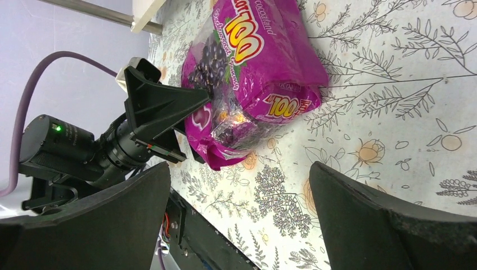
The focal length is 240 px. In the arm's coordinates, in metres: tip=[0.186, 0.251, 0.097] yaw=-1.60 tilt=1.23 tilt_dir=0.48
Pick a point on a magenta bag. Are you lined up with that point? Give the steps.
Magenta bag: at (252, 61)
Where the gripper would land if lowered vertically: (330, 165)
Offset right in the image ≈ -0.012 m
Offset up in the image ≈ 0.077 m
Image right, in the arm's axes = (cos(yaw), sin(yaw)) = (cos(-1.60), sin(-1.60)) = (-0.029, -1.000)
Image up, in the arm's axes = (-sin(yaw), cos(yaw)) = (1.000, -0.029)
Move = offset right × image right + offset up × image up = -0.012 × (-0.029, -1.000) + 0.077 × (1.000, -0.029) = (0.077, 0.010) m
New position = tip + move = (0.186, 0.251) + (0.077, 0.010) = (0.263, 0.261) m
Distance to move = √(0.077² + 0.010²) = 0.078 m
Lined up (within 0.02 m)? 0.078 ≥ 0.02, so no
